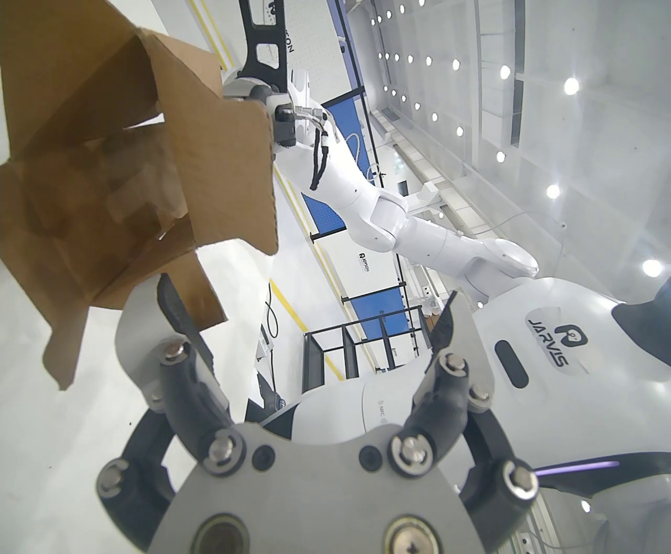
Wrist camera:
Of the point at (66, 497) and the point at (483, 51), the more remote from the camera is the point at (483, 51).
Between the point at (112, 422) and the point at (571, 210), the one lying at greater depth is the point at (571, 210).
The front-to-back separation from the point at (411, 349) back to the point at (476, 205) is 91 centimeters.
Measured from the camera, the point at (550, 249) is 368 centimeters away.
